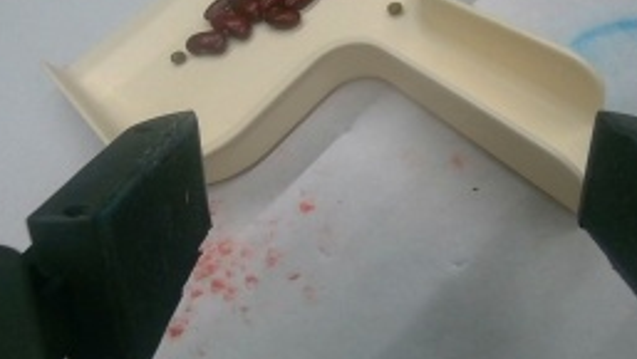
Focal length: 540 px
1. How far back from the point at (588, 95) is the point at (293, 112) along the optical axis, in centimeters?
3.2
2. How far back from the point at (85, 281) is the point at (276, 335) along the optical axis, in centimeters?
6.9
3. How far back from the point at (142, 276) is the point at (281, 199) along the optical axis, in centimeters?
8.1
4. Camera distance of the point at (266, 224), in centimeters?
16.3
5. Determine the distance from the point at (276, 335) to the point at (293, 112). Answer in centimeters.
6.9
